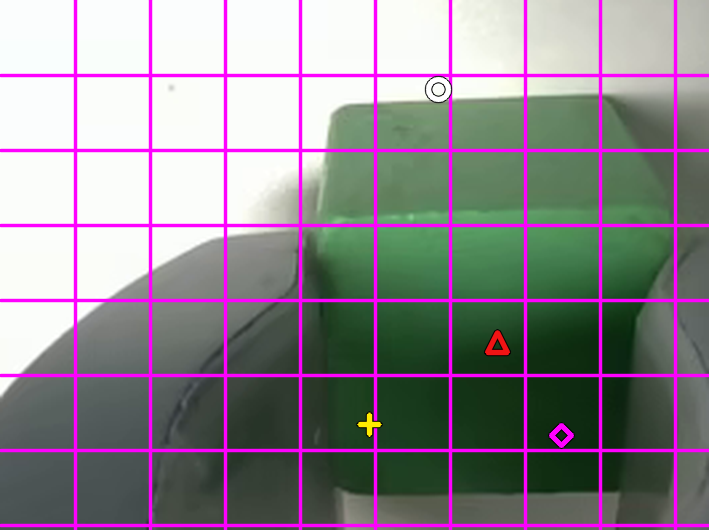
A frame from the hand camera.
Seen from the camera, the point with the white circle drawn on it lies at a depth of 152 millimetres.
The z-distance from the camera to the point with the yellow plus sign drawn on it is 121 millimetres.
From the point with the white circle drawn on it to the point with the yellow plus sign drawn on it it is 54 millimetres.
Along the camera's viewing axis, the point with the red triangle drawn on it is 115 millimetres out.
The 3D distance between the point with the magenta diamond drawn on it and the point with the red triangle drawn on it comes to 14 millimetres.
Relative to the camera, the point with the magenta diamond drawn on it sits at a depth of 120 millimetres.
